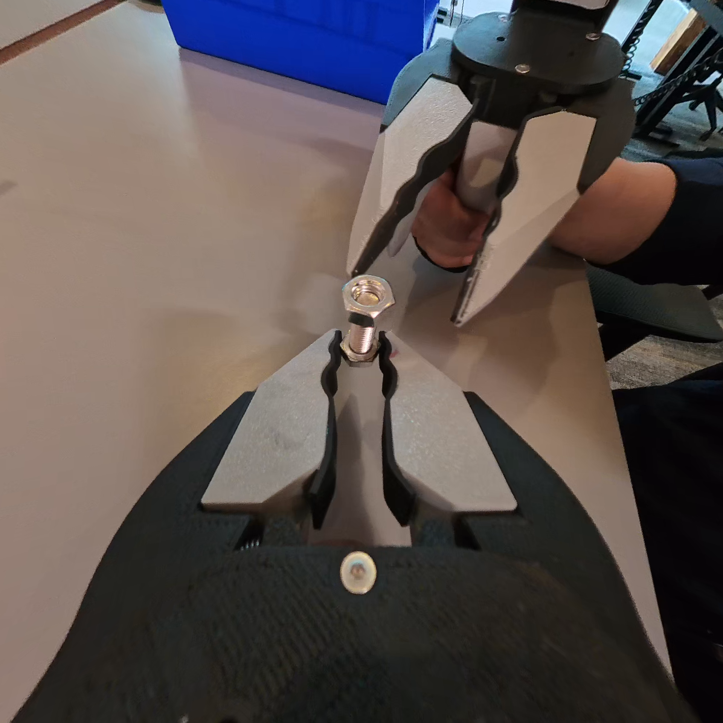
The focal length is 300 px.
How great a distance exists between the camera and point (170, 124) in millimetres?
286

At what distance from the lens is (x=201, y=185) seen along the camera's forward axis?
254 mm

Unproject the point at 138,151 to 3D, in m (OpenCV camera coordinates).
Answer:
(-0.193, -0.182, 0.262)

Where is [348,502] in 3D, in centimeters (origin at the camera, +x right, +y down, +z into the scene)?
(-0.7, 7.4, 16.0)

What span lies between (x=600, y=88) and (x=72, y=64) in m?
0.472

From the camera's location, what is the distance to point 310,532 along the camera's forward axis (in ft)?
0.494

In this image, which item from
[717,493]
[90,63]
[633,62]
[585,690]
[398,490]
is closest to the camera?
[585,690]

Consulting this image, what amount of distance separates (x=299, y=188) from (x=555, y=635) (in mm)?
310

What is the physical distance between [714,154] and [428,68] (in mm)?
3511

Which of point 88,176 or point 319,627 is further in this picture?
point 88,176

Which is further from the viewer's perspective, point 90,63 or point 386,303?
point 90,63

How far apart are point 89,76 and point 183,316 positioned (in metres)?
0.318

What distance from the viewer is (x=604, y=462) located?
19.0 centimetres

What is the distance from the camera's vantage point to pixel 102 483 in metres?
0.148

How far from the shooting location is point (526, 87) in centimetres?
12.9

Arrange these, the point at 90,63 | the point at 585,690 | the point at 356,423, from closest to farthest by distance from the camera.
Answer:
the point at 585,690, the point at 356,423, the point at 90,63

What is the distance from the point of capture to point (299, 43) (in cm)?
32.6

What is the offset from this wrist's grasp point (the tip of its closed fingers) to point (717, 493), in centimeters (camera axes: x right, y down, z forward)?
(24.1, 10.4, 5.3)

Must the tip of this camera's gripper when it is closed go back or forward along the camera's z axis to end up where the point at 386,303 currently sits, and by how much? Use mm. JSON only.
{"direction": "back", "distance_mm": 54}

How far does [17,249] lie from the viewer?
7.91 inches

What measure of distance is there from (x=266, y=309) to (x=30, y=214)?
184 mm

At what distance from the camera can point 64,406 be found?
0.531 ft

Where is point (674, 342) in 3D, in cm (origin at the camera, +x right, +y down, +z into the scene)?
(136.3, -8.3, 132.2)

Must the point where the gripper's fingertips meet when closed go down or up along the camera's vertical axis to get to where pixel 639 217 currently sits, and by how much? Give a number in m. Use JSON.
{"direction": "up", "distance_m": 0.104}

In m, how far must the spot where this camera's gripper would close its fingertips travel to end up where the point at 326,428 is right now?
0.079

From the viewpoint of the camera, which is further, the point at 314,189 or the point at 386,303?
the point at 314,189

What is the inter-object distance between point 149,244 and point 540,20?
258 millimetres
